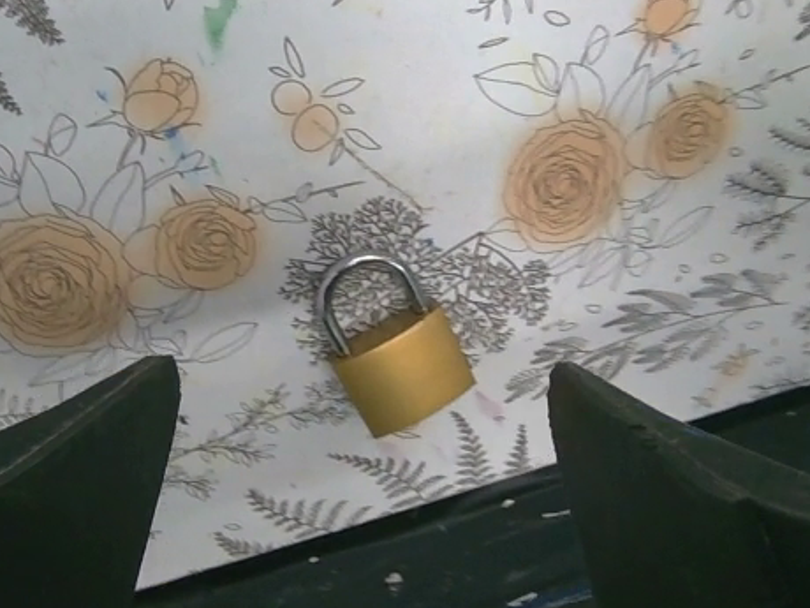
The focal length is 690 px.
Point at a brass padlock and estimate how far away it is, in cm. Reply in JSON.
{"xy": [402, 369], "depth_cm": 20.0}
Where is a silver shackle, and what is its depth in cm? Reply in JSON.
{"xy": [323, 307], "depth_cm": 20.1}
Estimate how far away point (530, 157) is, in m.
0.20
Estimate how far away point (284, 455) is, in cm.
22.3
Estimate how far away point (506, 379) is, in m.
0.23
